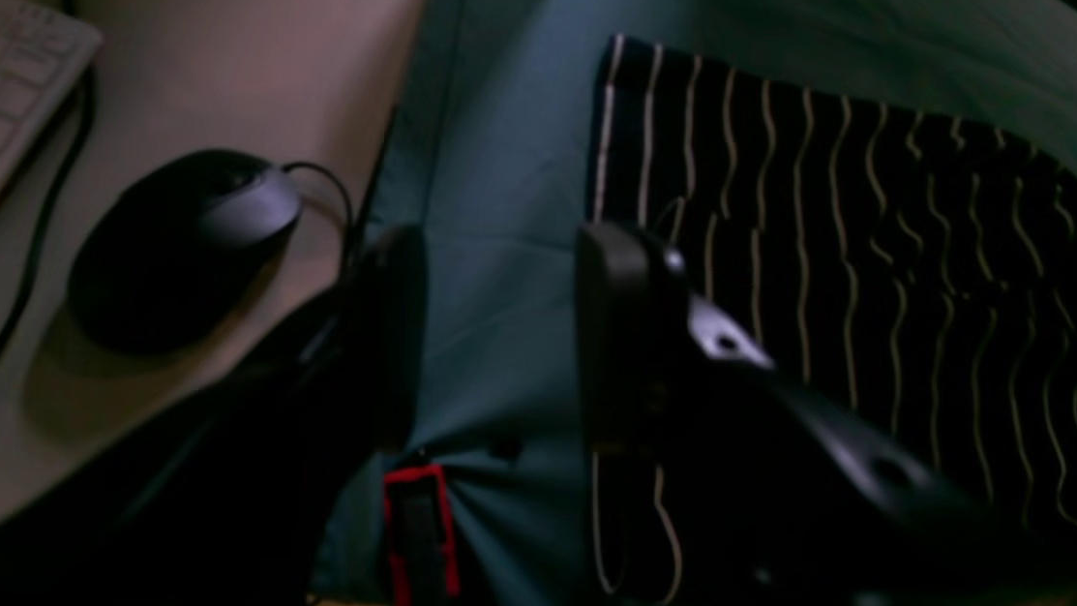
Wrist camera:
What size is the mouse at [179, 236] along its longest edge (meters)? Return JSON. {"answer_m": 0.103}
